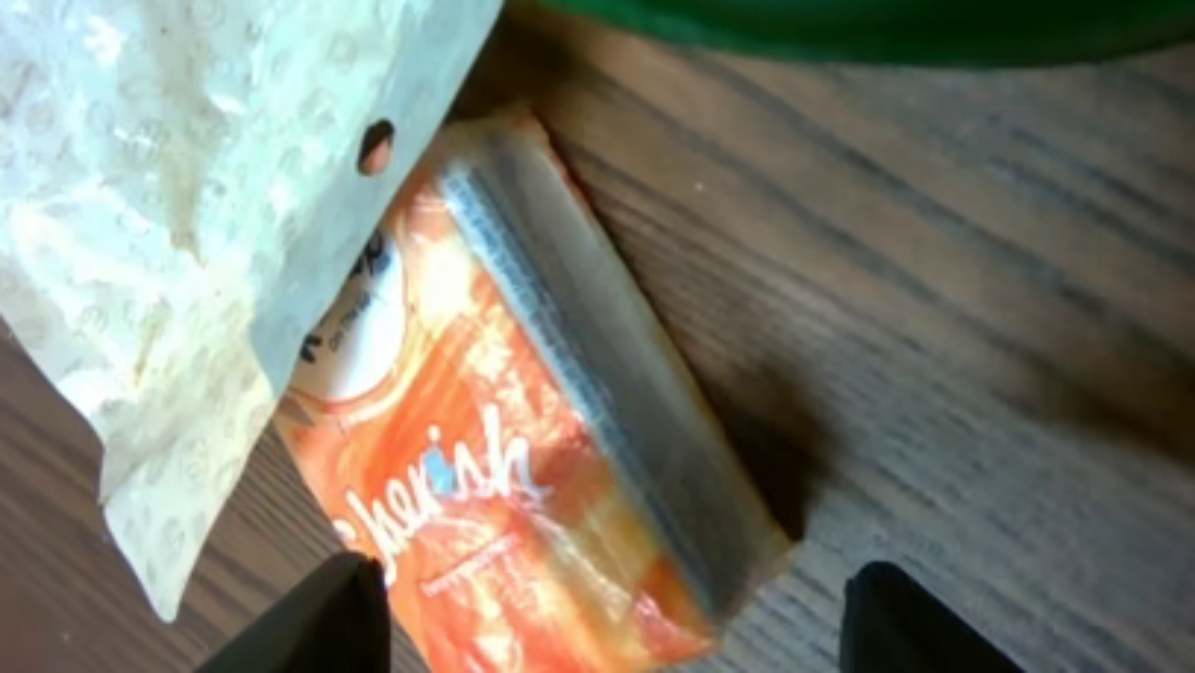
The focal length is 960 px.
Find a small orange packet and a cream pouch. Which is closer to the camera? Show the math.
Small orange packet: pixel (529, 465), depth ≈ 11.7 cm
Cream pouch: pixel (77, 83), depth ≈ 14.8 cm
Compare the depths: 11.7 < 14.8
Answer: small orange packet
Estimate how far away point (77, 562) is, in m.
0.240
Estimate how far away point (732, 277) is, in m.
0.129
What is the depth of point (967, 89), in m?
0.109
